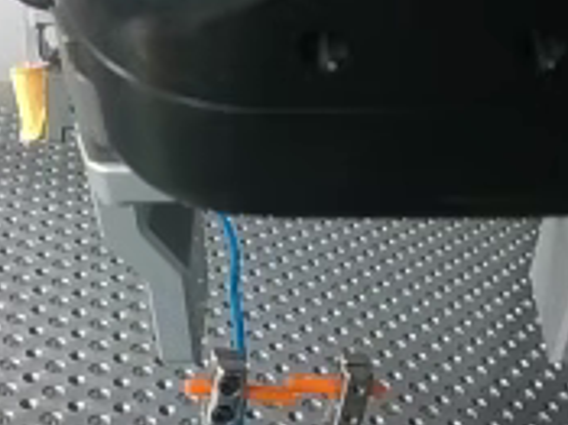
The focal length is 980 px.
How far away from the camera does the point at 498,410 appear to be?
19.27 inches

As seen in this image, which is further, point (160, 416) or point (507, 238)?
point (507, 238)

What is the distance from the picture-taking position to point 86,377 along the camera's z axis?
1.480 ft

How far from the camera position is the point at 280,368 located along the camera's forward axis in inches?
19.33

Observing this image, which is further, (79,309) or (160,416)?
(79,309)

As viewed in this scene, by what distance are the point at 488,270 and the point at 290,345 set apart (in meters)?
0.187

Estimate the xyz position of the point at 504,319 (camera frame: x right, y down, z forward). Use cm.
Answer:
(13.1, 6.4, 58.1)

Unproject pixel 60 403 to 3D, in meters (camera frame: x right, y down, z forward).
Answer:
(-0.098, 0.084, 0.429)

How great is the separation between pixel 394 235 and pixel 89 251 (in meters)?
0.210

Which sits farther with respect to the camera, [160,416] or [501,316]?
[501,316]

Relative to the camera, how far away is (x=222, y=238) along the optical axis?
23.95 inches

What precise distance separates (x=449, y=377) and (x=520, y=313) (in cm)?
10.5

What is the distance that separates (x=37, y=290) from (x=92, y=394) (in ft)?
0.310

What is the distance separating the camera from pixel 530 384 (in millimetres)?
519

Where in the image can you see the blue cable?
(232, 264)

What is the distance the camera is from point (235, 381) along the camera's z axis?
0.594 feet

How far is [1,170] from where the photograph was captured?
25.31 inches

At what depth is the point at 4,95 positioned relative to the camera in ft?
2.521
